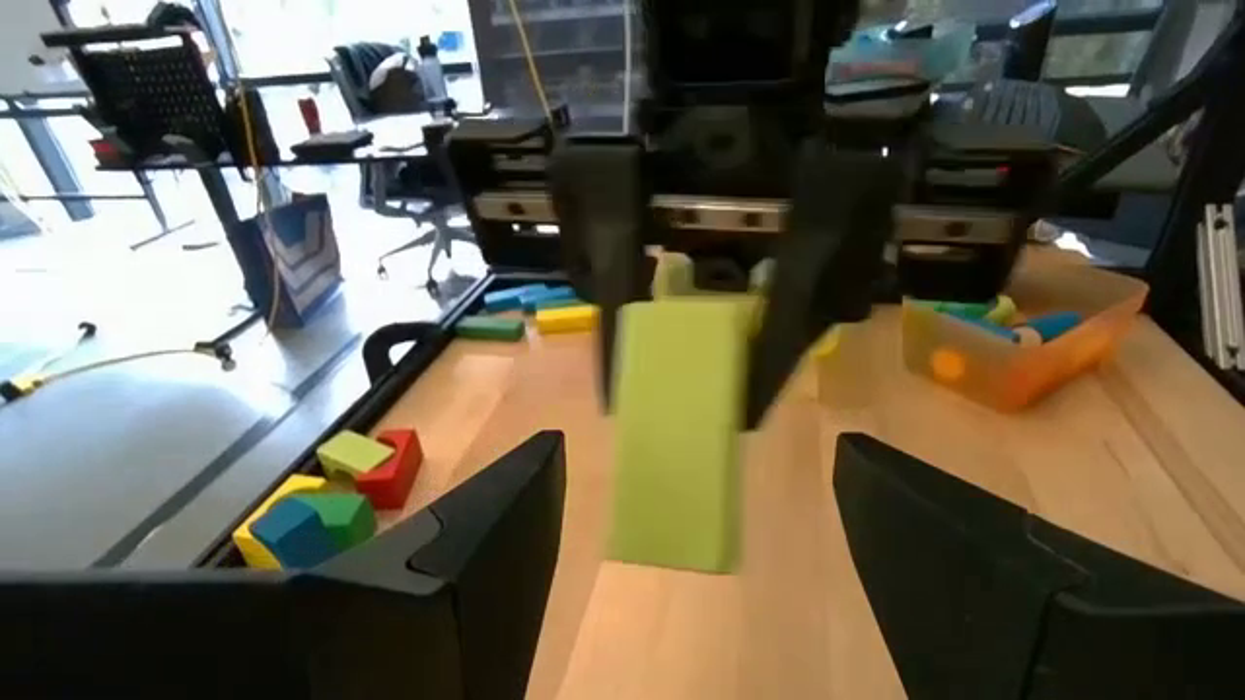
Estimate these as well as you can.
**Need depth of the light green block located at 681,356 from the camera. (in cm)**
14.7 centimetres

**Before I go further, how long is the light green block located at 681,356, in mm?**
62 millimetres

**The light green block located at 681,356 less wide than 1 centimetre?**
no

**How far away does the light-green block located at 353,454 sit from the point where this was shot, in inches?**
18.9 inches

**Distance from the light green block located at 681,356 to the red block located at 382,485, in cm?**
37.5 centimetres

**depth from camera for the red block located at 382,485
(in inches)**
17.9 inches

